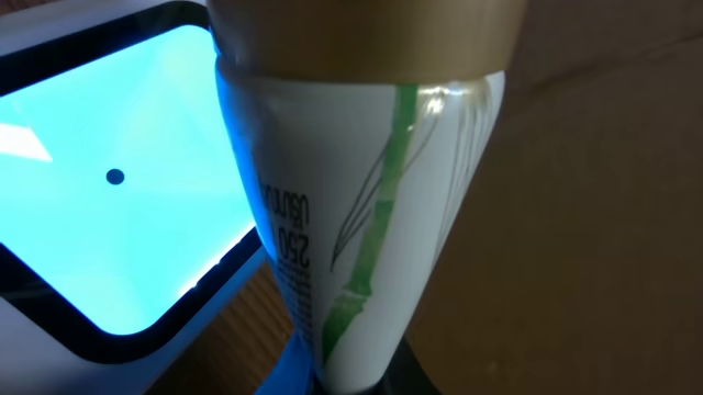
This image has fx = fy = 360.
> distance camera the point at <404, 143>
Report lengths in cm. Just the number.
5.3
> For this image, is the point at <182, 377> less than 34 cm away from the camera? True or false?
True.
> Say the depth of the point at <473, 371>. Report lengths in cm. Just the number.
27.2
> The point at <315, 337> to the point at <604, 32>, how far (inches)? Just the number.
6.4
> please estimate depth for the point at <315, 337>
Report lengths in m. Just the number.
0.063
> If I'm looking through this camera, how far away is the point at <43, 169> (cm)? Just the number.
7.7
